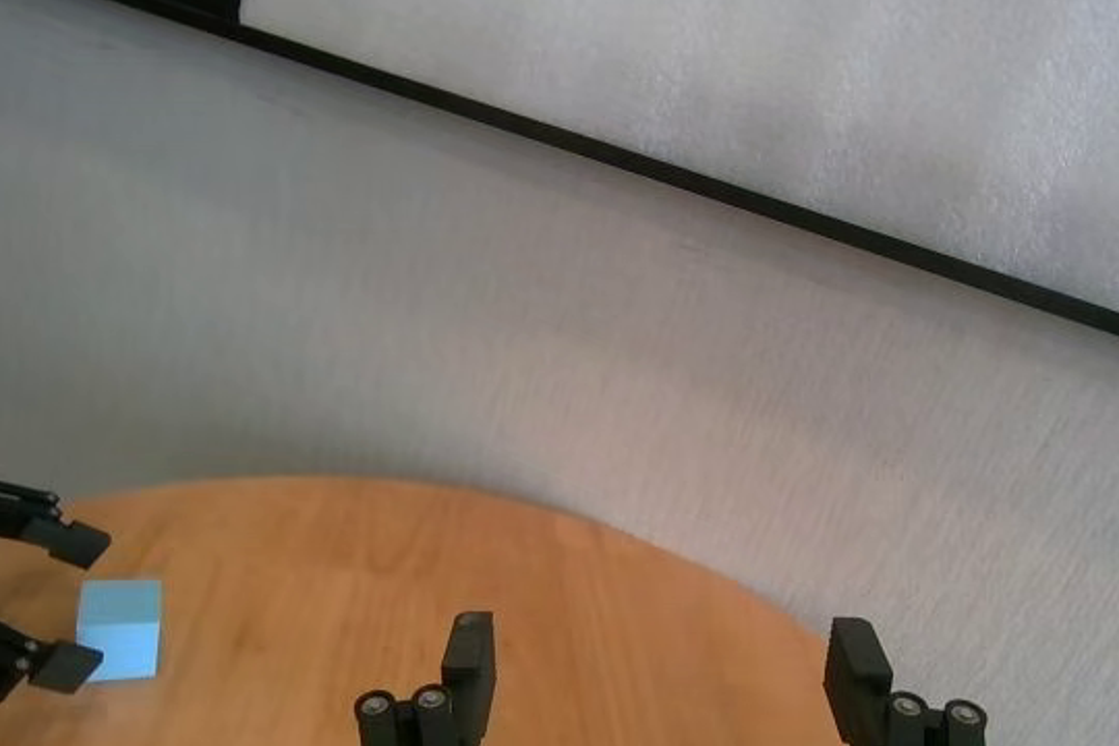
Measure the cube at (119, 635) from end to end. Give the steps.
True size ≈ 4.1 cm
Endpoints: (119, 581), (119, 678)
Size in the image = 678 − 581 = 97 px
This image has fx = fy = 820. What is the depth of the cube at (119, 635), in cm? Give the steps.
Depth = focal length × true size ÷ size in the image = 820 × 4.1 ÷ 97 = 34.7 cm
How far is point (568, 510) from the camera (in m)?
0.594
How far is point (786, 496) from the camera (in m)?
0.534
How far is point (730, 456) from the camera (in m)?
0.540
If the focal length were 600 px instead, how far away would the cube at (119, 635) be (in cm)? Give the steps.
Depth = focal length × true size ÷ size in the image = 600 × 4.1 ÷ 97 = 25.4 cm
